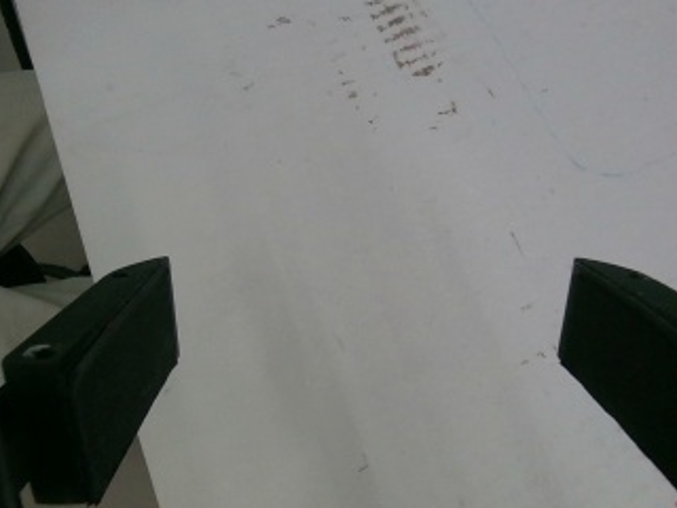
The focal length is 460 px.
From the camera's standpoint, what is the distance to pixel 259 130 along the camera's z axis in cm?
28.8

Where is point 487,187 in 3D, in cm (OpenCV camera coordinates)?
(9.4, -4.2, 29.3)

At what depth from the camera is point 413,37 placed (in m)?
0.322

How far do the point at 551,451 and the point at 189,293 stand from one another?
21.4 centimetres

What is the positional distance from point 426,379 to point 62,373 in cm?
21.7

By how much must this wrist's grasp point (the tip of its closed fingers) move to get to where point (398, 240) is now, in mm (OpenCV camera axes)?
(30, -15, 163)

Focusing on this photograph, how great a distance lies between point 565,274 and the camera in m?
0.281

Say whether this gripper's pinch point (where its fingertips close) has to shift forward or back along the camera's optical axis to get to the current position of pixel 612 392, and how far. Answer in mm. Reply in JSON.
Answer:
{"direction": "back", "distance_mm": 27}

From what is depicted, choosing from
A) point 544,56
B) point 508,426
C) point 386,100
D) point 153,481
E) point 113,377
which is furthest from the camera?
point 544,56

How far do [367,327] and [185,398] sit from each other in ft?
0.341

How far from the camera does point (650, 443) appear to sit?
0.077 metres

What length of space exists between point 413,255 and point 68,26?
10.60 inches

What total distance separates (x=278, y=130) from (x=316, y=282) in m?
0.101

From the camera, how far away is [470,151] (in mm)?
300

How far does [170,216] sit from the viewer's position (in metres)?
0.265

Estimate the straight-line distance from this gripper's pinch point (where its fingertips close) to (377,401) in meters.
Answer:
0.153

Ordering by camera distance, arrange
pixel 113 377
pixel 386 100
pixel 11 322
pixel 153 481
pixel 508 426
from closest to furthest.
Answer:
1. pixel 113 377
2. pixel 153 481
3. pixel 508 426
4. pixel 386 100
5. pixel 11 322

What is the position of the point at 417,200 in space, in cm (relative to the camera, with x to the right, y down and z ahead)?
(4.9, -3.3, 28.5)

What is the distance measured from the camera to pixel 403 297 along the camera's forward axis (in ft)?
0.870

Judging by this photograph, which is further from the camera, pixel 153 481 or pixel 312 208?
pixel 312 208

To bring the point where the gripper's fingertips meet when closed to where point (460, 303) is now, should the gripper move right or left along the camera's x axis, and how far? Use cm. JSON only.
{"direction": "right", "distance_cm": 6.5}

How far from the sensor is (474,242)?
280 mm

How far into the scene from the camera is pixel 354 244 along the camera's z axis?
0.892 feet

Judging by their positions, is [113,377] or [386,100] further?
[386,100]

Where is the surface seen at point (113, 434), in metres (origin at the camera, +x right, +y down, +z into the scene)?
(-0.035, 0.028, 0.070)

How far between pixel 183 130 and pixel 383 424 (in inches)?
8.23

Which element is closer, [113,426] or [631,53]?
[113,426]
